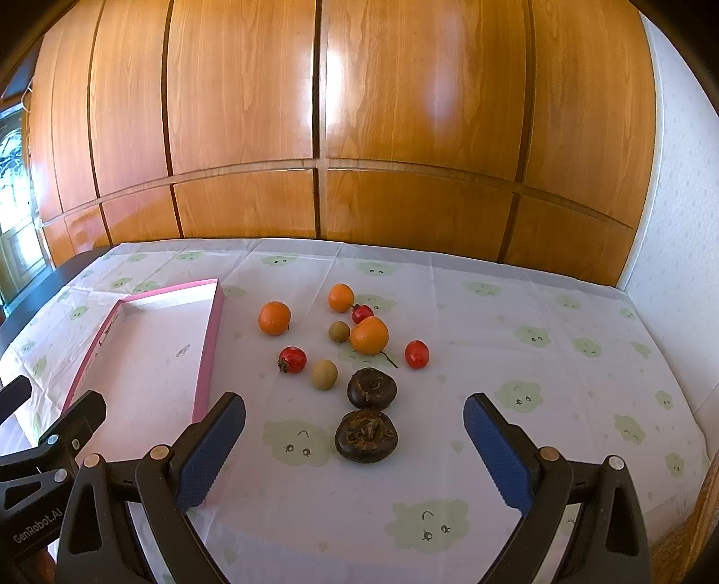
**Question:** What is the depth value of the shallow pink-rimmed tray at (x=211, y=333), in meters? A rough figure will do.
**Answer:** It's about 0.28 m away.

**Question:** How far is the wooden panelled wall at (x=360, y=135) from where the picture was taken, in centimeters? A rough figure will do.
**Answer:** It's about 41 cm away.

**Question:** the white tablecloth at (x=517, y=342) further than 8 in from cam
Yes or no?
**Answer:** Yes.

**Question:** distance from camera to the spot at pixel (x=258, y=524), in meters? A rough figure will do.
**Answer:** The spot at pixel (x=258, y=524) sits about 0.15 m away.

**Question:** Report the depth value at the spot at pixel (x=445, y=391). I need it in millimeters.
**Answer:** It's roughly 260 mm from the lens.

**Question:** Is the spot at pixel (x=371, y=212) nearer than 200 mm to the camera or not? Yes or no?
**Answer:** No.

